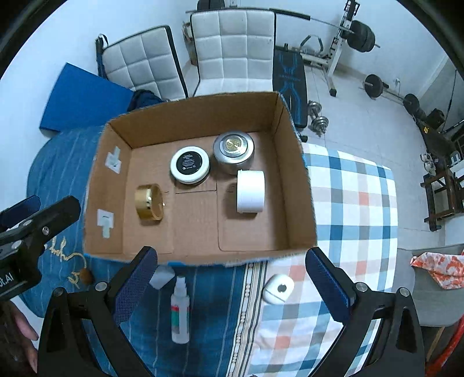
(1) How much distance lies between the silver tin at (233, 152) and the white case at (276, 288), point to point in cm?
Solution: 22.3
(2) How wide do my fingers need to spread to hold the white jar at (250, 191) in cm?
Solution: 3.7
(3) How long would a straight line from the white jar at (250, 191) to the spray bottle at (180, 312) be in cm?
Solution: 21.7
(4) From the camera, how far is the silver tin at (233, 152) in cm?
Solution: 26.1
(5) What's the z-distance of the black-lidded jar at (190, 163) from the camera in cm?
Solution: 28.9
